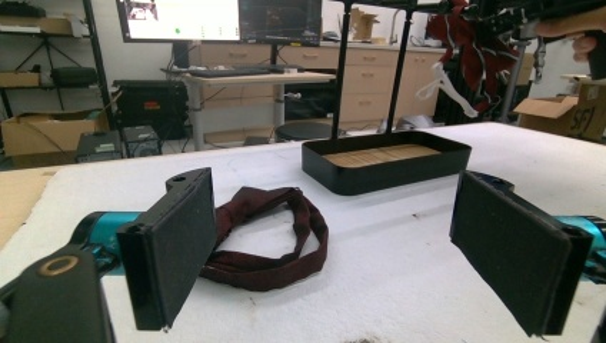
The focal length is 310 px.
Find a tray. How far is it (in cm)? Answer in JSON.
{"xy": [405, 165], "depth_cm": 32.9}
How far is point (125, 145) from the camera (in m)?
1.465
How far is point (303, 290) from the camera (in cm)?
18.8
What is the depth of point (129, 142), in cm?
149.9
